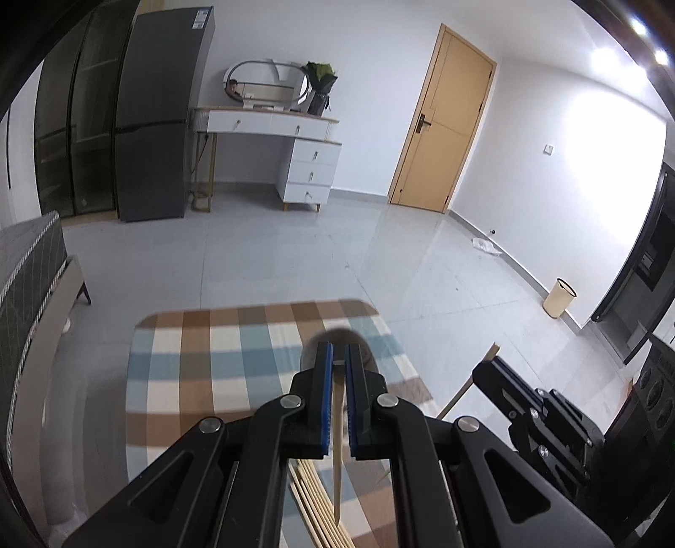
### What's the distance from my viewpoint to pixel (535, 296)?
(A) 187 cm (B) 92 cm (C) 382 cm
A

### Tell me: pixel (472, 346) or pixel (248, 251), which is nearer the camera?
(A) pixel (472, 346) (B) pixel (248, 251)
A

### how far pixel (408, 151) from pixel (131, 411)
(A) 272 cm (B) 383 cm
A

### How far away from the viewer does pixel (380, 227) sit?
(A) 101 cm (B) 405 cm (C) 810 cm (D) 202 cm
D

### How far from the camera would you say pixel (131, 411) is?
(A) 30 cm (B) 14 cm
A

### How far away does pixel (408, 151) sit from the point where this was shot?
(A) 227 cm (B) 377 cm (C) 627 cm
A

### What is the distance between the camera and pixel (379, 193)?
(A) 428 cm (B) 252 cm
B

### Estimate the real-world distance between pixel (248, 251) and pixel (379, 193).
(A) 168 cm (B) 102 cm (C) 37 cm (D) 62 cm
A

